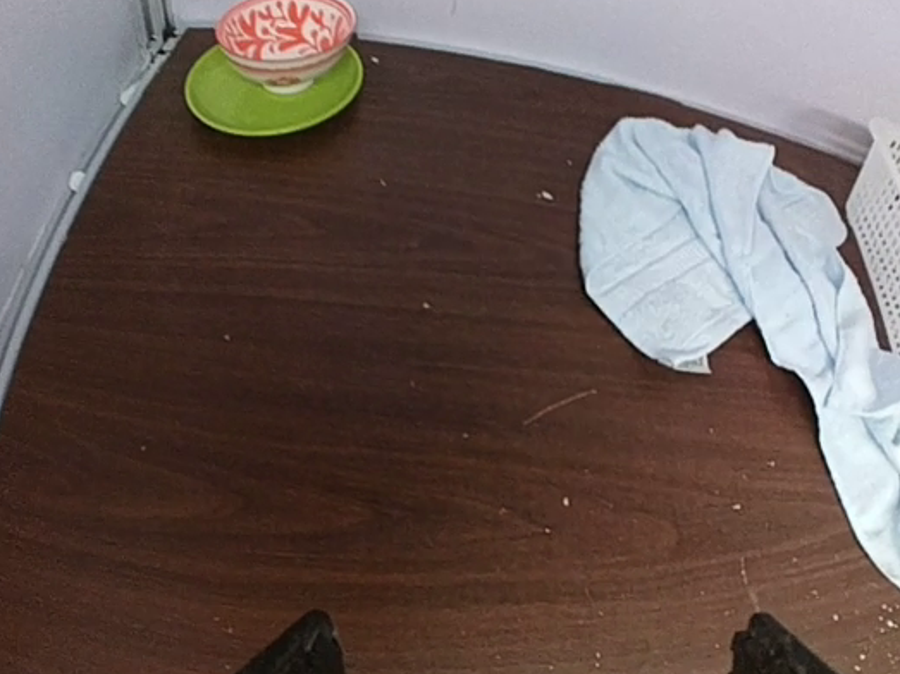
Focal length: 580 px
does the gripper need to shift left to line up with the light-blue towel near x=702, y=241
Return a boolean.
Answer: False
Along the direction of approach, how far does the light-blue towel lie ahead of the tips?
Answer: Looking down the gripper's axis, the fingertips are behind the light-blue towel by 392 mm.
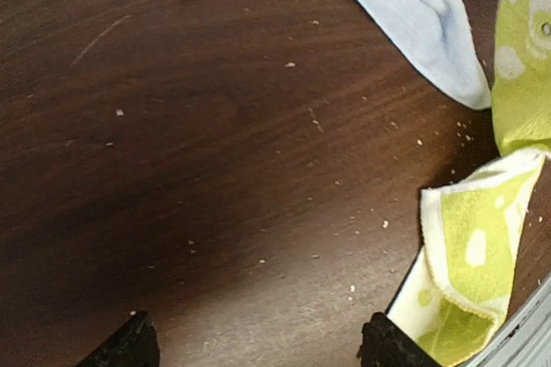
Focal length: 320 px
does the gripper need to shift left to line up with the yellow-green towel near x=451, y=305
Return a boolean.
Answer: False
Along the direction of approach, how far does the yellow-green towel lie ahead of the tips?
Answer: Looking down the gripper's axis, the fingertips are behind the yellow-green towel by 80 mm.
